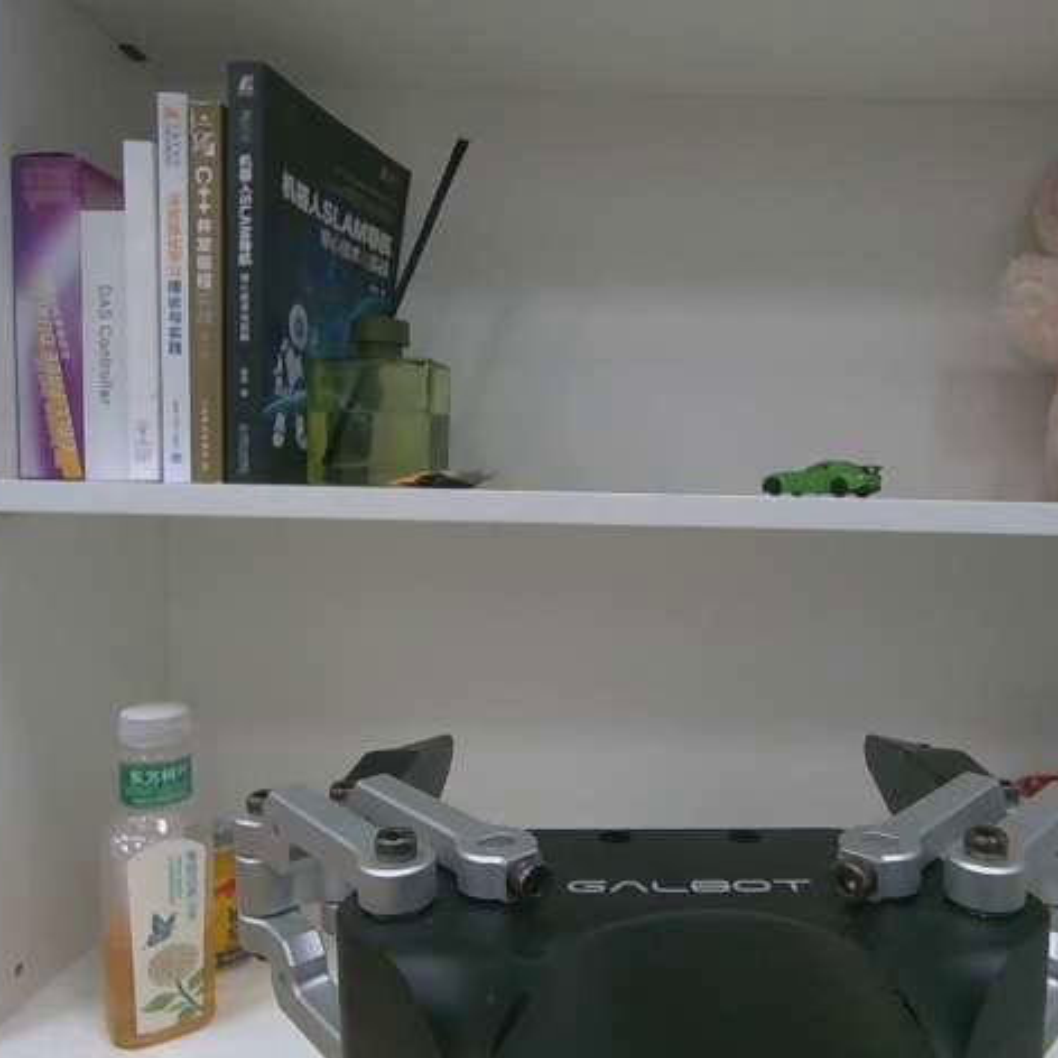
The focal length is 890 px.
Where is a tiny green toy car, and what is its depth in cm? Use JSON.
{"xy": [839, 476], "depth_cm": 58.7}
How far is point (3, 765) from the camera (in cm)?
55.8
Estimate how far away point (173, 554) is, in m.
0.750
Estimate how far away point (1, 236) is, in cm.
54.4
